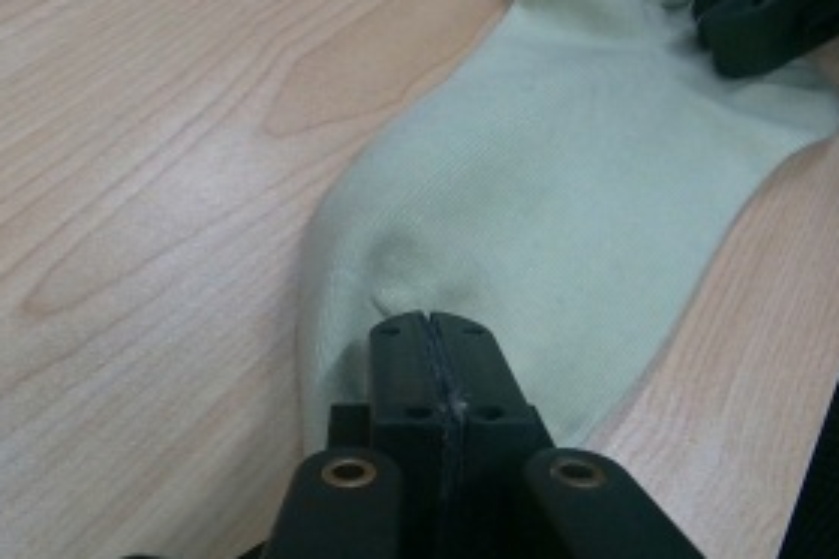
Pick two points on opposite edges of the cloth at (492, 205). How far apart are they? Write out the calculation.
Actual size ≈ 7.0 cm
Edges: (392, 127), (664, 340)
Size in pixels = √((664 − 392)² + (340 − 127)²) = 345 px
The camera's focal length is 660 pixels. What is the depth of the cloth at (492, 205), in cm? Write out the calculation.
Depth = focal length × actual size ÷ size in pixels = 660 × 7.0 ÷ 345 = 13.4 cm
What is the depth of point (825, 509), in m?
0.157
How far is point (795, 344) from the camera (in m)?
0.143
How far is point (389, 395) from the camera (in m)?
0.079
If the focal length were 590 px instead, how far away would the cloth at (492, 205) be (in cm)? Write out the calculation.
Depth = focal length × actual size ÷ size in pixels = 590 × 7.0 ÷ 345 = 12.0 cm
